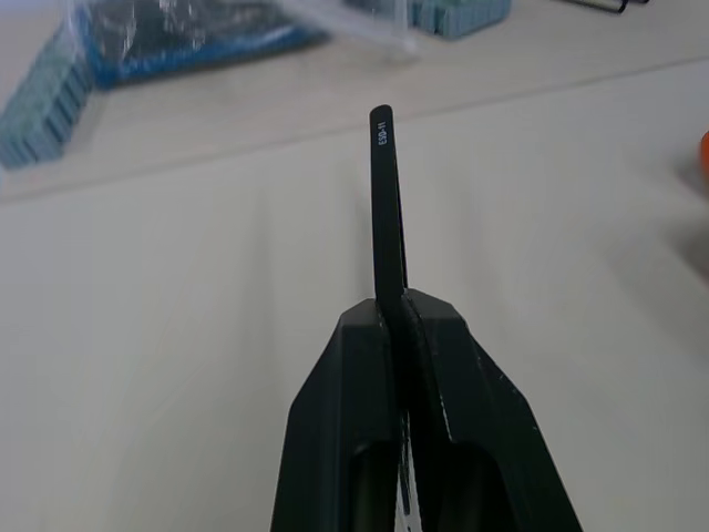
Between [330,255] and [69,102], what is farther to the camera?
[69,102]

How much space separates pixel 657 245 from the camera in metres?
0.149

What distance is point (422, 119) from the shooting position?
0.223 meters

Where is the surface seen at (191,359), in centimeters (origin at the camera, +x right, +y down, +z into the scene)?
(-5.2, 3.0, 13.9)

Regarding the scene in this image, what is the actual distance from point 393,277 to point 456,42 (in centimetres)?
24.6

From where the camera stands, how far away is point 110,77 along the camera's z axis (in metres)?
0.295

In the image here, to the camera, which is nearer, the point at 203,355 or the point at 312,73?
the point at 203,355

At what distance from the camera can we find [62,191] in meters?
0.217

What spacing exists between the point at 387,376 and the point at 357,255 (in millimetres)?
97

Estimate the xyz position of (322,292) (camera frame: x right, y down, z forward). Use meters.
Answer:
(-0.011, 0.009, 0.151)

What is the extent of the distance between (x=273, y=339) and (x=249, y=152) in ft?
0.382

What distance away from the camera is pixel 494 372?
69 millimetres

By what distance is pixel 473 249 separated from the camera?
6.12 inches

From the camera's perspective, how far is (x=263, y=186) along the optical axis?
0.648 ft

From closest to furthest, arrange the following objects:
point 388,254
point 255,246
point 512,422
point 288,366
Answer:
point 512,422, point 388,254, point 288,366, point 255,246

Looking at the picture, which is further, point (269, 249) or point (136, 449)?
point (269, 249)

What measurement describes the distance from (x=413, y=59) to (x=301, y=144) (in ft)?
0.355

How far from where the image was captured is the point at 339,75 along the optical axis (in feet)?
0.887

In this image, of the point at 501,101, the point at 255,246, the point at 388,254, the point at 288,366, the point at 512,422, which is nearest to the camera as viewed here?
the point at 512,422

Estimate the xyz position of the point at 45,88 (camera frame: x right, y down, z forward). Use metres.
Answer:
(-0.192, -0.111, 0.270)

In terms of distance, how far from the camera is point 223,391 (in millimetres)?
129

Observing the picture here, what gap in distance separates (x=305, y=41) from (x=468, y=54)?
0.368 ft

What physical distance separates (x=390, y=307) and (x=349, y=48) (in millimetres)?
258
